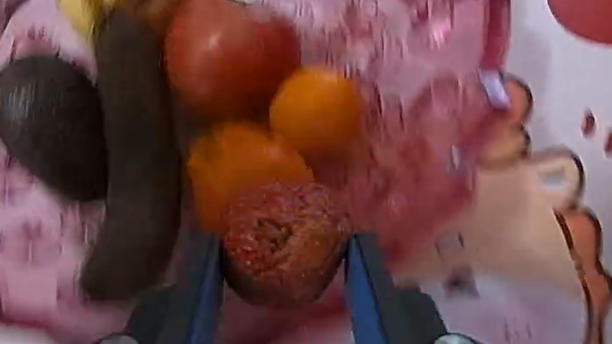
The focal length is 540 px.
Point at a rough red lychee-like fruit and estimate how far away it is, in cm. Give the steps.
Pixel: (282, 245)
Endpoints: (223, 251), (349, 236)
Apparent size = √((349 - 223)² + (251 - 236)²) = 127 px
Physical size ≈ 2.8 cm
Depth = focal length × physical size / apparent size = 540 × 2.8 / 127 = 11.9 cm
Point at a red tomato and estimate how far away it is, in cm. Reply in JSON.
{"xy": [229, 57], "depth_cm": 23.0}
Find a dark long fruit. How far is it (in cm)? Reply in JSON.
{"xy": [133, 162], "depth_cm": 22.0}
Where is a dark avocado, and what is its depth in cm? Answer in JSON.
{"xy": [50, 127], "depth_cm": 22.0}
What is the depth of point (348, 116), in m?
0.220
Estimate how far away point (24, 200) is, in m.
0.234
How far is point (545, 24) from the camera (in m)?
0.270
